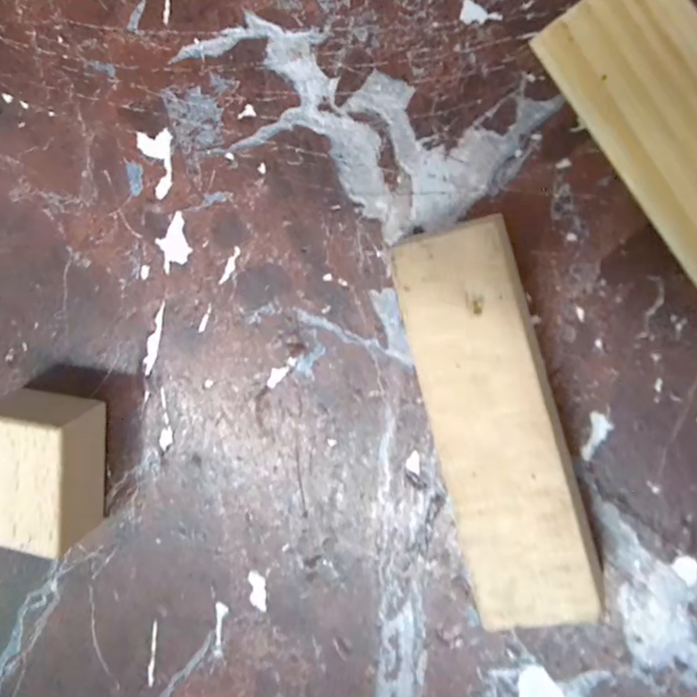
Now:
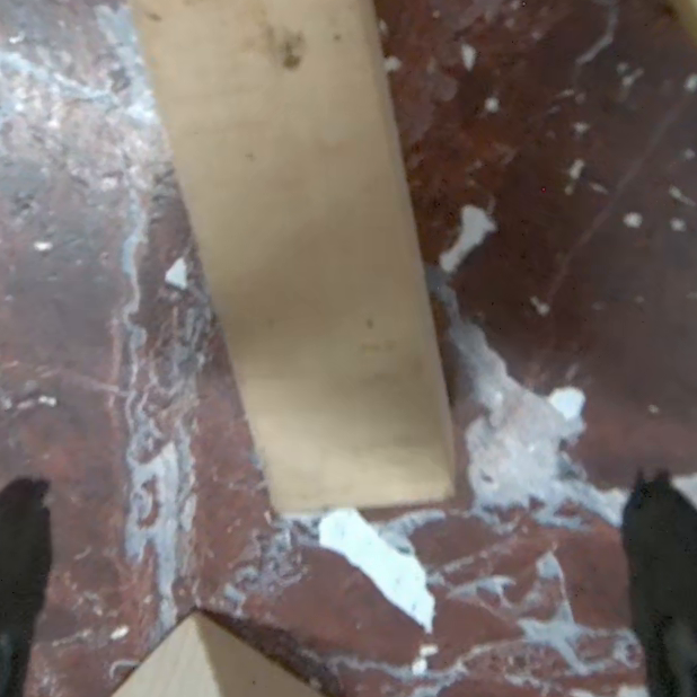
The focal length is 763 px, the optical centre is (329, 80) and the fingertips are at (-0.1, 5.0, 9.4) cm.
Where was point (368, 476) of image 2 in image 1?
[544, 596]
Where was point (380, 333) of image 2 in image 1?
[541, 483]
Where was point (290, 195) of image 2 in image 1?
[480, 389]
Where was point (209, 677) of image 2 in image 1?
out of view
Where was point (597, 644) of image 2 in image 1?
out of view
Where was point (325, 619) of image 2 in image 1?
out of view
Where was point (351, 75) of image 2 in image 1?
[510, 317]
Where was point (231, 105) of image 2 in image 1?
[446, 335]
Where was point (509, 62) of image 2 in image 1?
[605, 316]
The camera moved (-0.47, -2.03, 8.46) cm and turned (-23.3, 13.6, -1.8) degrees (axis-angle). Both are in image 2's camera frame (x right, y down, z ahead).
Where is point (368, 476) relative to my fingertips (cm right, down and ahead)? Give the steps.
In image 1: (544, 596)
Lens distortion: small
Without the rotation = (544, 596) rotated by (23.3, -13.6, 1.8) degrees = (328, 218)
Shift in y = 218 - 476 = -258 px
Pixels from centre = 218 - 80 = 138 px
Depth = (focal length * move down - pixels from centre * move ahead) / shift = (763 * (-2.03) - 138 * 8.46) / (-258) = (-1548.89 - 1167.48) / (-258) = -2716.37 / (-258) = 10.5 cm
Right of the camera ≈ 0.5 cm
Down from the camera ≈ 5.1 cm
From the fingertips = (right, down, depth) - fingertips = (0.5, 5.1, 10.5) - (-0.1, 5.0, 9.4) = (0.6, 0.1, 1.1) cm
Is that point where the fingertips would close? maybe
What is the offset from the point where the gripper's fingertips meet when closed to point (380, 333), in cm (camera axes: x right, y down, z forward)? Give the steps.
In image 1: (541, 483)
Lens distortion: small, but non-square pixels can throw off triangulation
Estimated depth ≈ 9.3 cm
Right of the camera ≈ 0.6 cm
Down from the camera ≈ 2.9 cm
From the fingertips = (right, down, depth) - fingertips = (0.6, 2.9, 9.3) - (-0.1, 5.0, 9.4) = (0.7, -2.1, -0.1) cm
Is that point where the fingertips would close? no
